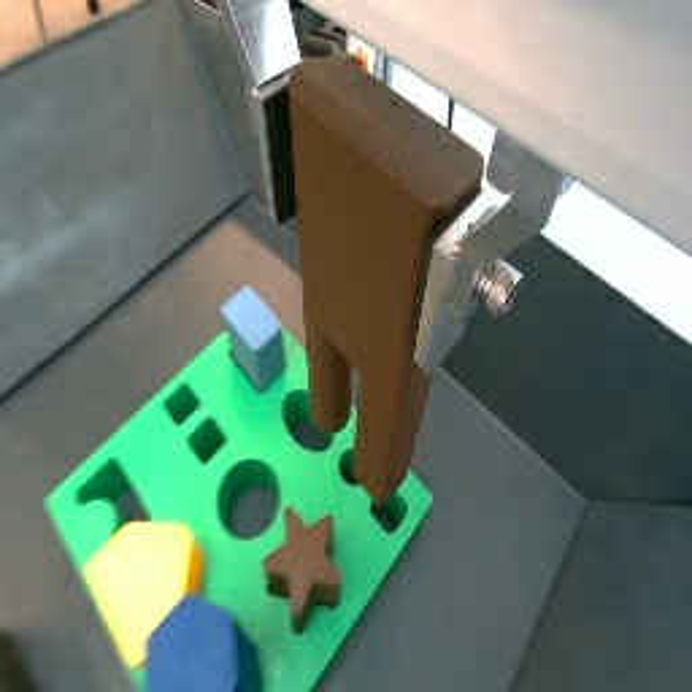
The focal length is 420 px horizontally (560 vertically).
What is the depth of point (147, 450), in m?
0.366
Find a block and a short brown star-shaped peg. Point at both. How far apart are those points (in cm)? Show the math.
Block: at (141, 574), depth ≈ 27.4 cm
Short brown star-shaped peg: at (304, 571), depth ≈ 28.0 cm
Gap across the image ≈ 10.6 cm
Depth gap = 28.0 - 27.4 = 0.6 cm
Distance = √(gap across the image² + depth gap²) = √(10.6² + 0.6²) = 10.6 cm
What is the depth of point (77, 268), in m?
0.470
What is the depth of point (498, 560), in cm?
38.5
